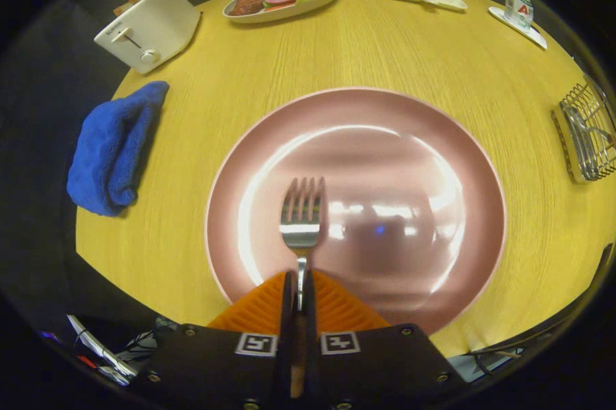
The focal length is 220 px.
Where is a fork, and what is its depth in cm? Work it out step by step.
Position in the image: (302, 203)
Edges: (283, 240), (316, 245)
Size in pixels = sqrt((316 - 283)^2 + (245 - 240)^2) = 33 px
True size ≈ 2.0 cm
Depth = focal length * true size / size in pixels = 220 * 2.0 / 33 = 13.3 cm
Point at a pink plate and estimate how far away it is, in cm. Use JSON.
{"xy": [409, 247], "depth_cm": 12.4}
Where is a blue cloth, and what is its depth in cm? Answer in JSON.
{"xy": [116, 127], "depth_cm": 15.8}
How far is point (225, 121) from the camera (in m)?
0.197
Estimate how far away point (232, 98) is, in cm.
20.6
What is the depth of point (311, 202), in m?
0.140
